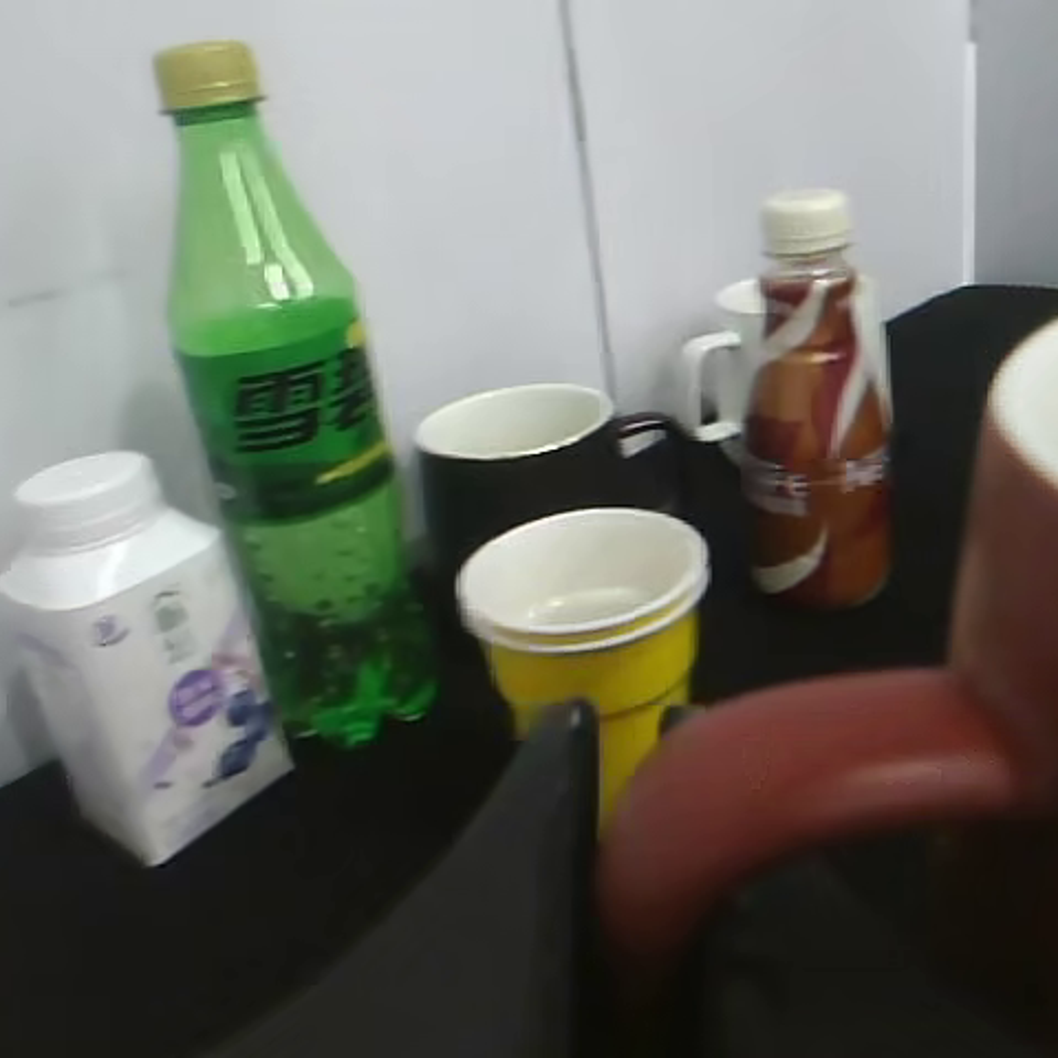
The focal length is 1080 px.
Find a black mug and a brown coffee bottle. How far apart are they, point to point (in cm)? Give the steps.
Black mug: pixel (523, 461), depth ≈ 40.2 cm
Brown coffee bottle: pixel (814, 419), depth ≈ 41.3 cm
Offset in the image plane ≈ 11.1 cm
Depth offset = 41.3 - 40.2 = 1.1 cm
Straight-line distance = √(offset in the image plane² + depth offset²) = √(11.1² + 1.1²) = 11.2 cm
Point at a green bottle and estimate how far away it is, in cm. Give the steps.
Pixel: (292, 444)
Opposite edges: (195, 44), (370, 741)
Size in the image = √((370 - 195)² + (741 - 44)²) = 719 px
Real size ≈ 23.2 cm
Depth = focal length × real size / size in the image = 1080 × 23.2 / 719 = 34.8 cm
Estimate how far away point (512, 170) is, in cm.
52.0
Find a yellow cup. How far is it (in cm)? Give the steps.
Pixel: (583, 629)
Opposite edges: (506, 702), (696, 615)
Size in the image = √((696 - 506)² + (702 - 615)²) = 209 px
Real size ≈ 6.0 cm
Depth = focal length × real size / size in the image = 1080 × 6.0 / 209 = 31.0 cm
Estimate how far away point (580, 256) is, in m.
0.566
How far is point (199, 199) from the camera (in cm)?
32.9
